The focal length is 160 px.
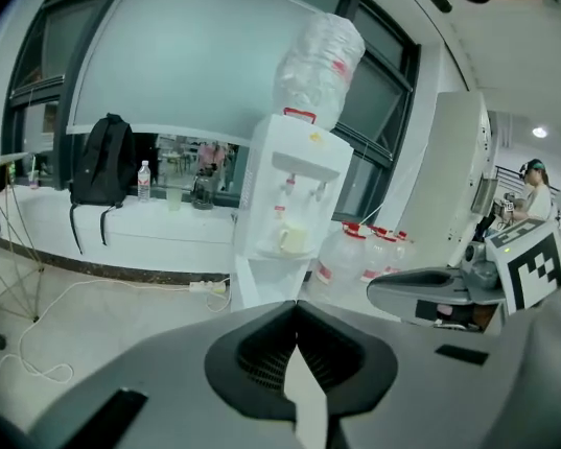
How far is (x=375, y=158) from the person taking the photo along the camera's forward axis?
1180 mm

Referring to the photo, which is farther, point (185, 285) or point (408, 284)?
point (185, 285)

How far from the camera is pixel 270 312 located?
3.60 inches

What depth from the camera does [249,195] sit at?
0.49 metres

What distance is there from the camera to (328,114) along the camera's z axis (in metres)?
0.44

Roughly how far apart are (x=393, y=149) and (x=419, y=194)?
502mm

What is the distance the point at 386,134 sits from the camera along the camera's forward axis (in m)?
1.25

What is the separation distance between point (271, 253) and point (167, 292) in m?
0.66

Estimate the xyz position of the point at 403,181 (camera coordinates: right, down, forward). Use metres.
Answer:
(1.096, -0.388, 1.147)

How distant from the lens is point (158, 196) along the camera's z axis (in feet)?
2.72

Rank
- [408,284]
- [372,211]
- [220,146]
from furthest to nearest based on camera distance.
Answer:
[372,211] > [220,146] > [408,284]

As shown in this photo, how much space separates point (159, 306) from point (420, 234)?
1780mm

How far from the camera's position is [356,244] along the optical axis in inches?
30.18

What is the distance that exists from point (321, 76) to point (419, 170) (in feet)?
4.08

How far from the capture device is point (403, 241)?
1.00 metres

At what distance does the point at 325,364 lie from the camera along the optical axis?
0.07 metres

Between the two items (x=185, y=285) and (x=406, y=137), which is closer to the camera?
(x=185, y=285)

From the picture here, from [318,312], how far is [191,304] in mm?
845

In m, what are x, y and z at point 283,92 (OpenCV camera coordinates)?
(0.003, -0.420, 0.414)

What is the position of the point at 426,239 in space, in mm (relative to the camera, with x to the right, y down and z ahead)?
(1140, 127, 948)

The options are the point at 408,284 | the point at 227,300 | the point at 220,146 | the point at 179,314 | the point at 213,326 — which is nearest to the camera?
the point at 213,326

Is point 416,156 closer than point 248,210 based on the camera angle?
No

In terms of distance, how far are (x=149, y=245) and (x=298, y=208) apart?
28.55 inches
